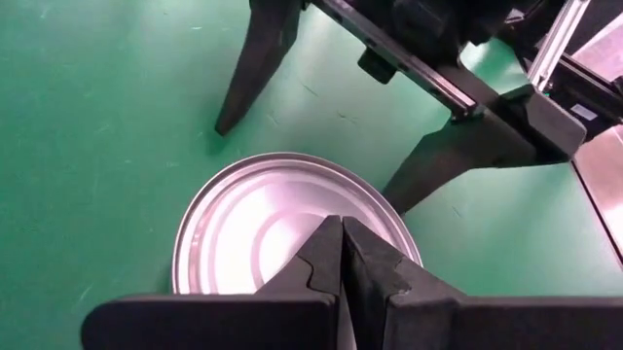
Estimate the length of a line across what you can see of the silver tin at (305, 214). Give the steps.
Physical span ≈ 7.4 cm
Opposite edges: (177, 238), (385, 200)
Span in the image = √((385 - 177)² + (238 - 200)²) = 211 px
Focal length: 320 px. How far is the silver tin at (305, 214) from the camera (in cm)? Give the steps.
Depth = focal length · physical span / span in the image = 320 · 7.4 / 211 = 11.2 cm
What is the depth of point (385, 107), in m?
0.179
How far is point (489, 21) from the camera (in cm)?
13.3
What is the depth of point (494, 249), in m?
0.149
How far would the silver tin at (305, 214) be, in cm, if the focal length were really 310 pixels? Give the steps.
Depth = focal length · physical span / span in the image = 310 · 7.4 / 211 = 10.9 cm
